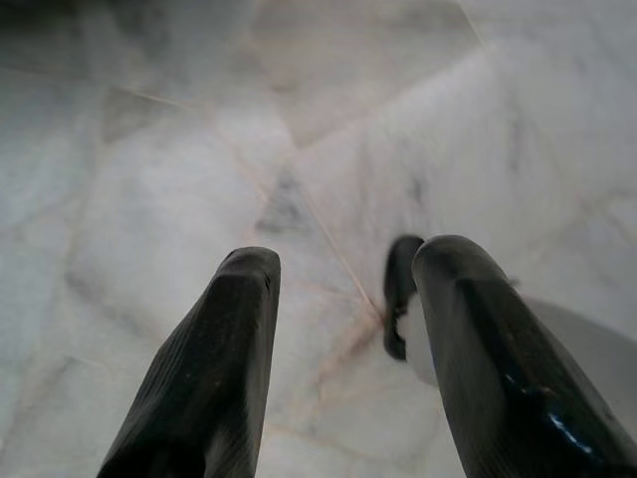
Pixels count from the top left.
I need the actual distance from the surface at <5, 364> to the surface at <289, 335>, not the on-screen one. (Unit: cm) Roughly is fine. 48 centimetres.
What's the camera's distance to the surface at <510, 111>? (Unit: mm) 626 millimetres.
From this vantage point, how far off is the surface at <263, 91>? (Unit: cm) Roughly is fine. 64 centimetres.
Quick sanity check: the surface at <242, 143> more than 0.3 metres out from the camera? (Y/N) Y.
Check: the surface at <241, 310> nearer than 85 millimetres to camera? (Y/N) Y.
